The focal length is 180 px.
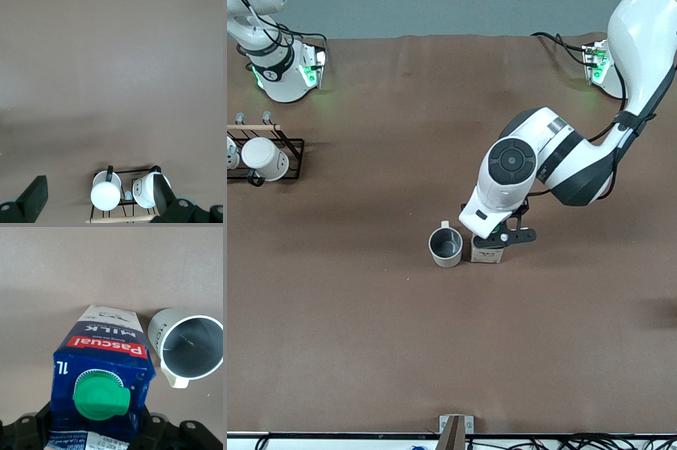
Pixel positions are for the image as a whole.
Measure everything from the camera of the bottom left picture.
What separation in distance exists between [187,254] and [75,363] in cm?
26.2

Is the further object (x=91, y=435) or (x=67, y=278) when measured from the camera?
(x=67, y=278)

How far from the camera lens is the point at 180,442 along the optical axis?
10.2 cm

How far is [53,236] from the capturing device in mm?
271

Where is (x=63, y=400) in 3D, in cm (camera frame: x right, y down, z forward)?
(-3.1, 4.0, 11.4)

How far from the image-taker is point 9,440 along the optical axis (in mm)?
101

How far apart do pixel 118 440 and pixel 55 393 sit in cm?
5.2

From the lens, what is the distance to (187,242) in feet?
0.90

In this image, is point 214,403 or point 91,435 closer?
point 91,435

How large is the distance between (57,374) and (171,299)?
244 mm

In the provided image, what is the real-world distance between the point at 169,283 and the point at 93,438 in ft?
0.83

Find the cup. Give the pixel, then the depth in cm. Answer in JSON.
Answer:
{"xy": [193, 348], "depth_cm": 28.3}

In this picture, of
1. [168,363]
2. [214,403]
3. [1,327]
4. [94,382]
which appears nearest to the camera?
[94,382]

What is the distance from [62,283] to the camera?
29.0cm

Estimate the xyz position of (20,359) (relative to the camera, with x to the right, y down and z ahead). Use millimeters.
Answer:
(-168, 38, 326)

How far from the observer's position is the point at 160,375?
33.3 centimetres

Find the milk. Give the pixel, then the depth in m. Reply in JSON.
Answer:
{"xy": [100, 366], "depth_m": 0.109}

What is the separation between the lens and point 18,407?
0.35 meters

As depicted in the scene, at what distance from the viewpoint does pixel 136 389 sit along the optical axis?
0.370 ft
